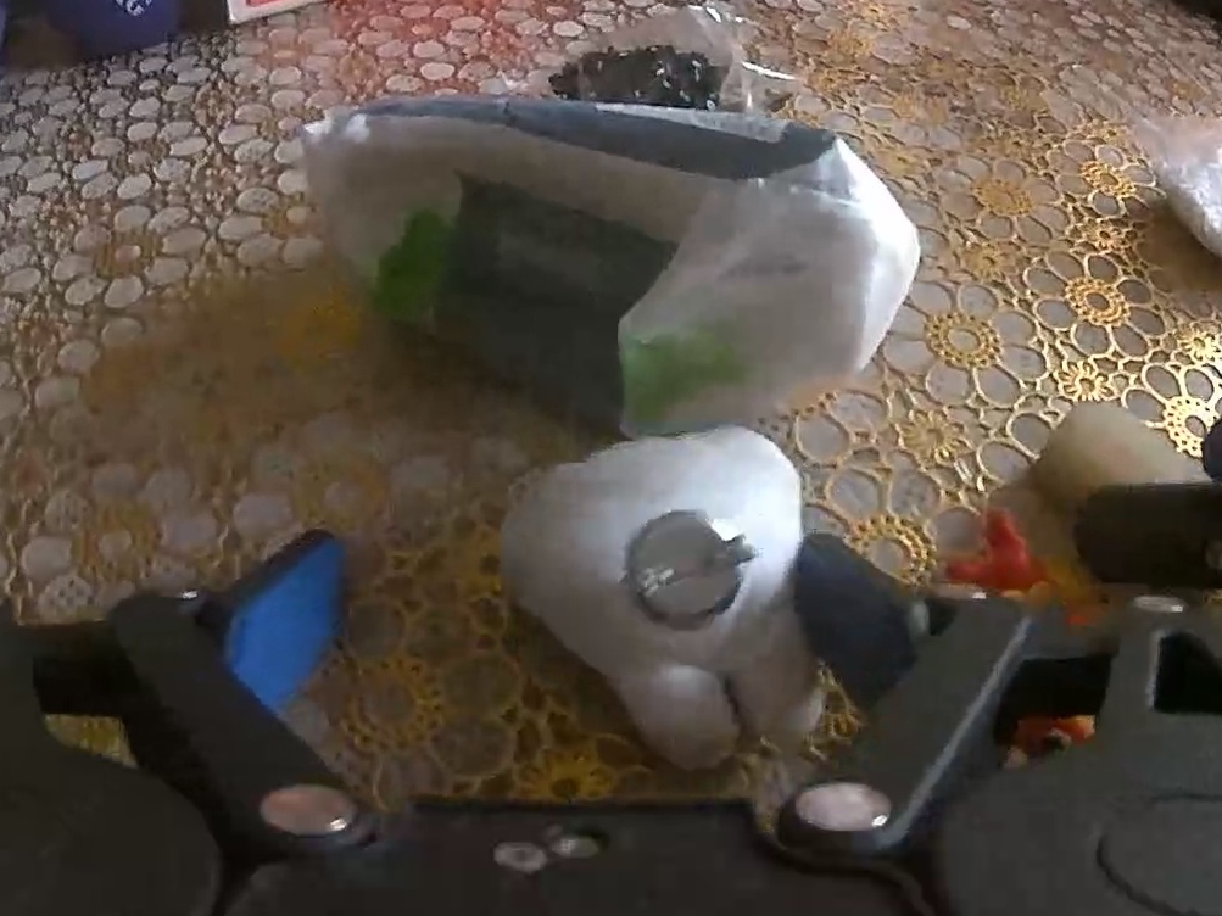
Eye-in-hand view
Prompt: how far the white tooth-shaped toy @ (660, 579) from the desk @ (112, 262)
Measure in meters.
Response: 0.171

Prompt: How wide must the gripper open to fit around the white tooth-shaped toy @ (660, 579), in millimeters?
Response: 41

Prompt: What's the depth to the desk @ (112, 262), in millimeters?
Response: 219

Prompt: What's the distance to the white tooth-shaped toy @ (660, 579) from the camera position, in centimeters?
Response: 13.3

